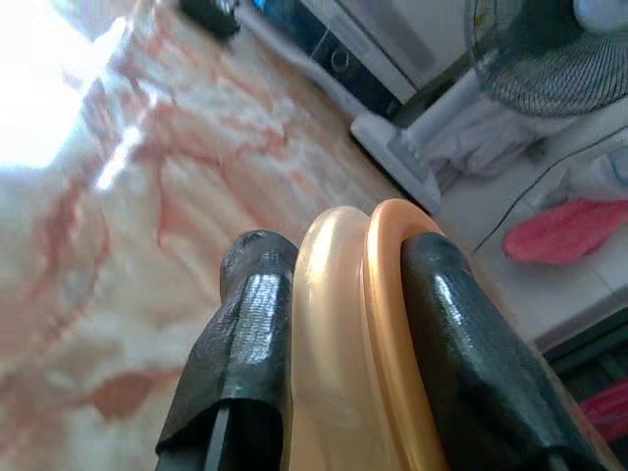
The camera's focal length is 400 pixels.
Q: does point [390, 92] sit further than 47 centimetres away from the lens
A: Yes
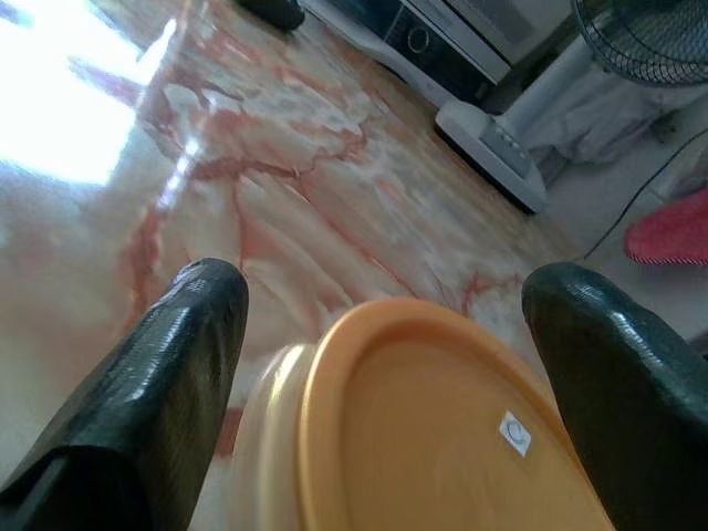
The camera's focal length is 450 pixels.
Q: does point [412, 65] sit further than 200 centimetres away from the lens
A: No
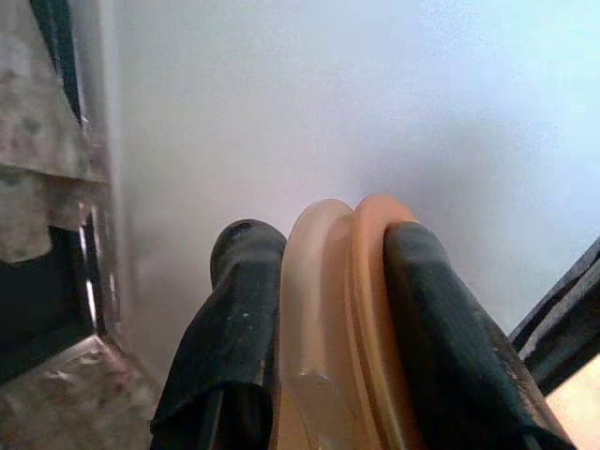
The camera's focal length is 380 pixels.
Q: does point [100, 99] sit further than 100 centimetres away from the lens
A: No
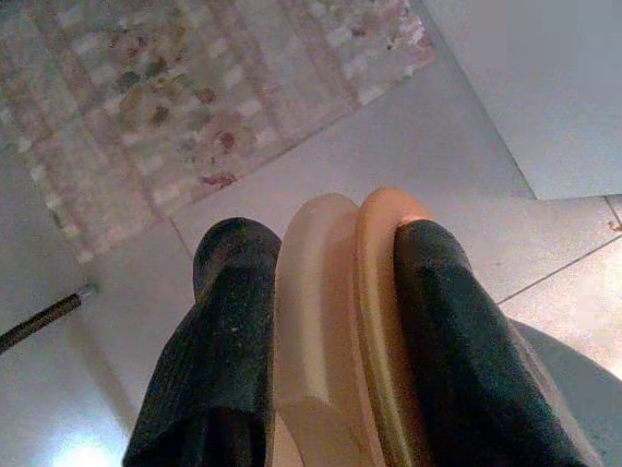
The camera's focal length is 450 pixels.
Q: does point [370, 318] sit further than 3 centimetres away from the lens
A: Yes
